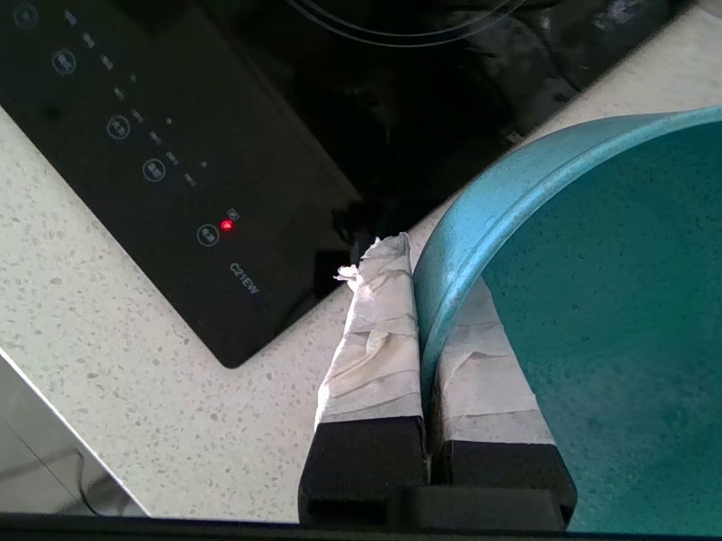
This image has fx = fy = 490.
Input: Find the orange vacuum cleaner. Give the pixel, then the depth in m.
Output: I'd need a view that shows the orange vacuum cleaner, and this one doesn't.
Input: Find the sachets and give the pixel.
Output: I can't spot any sachets.
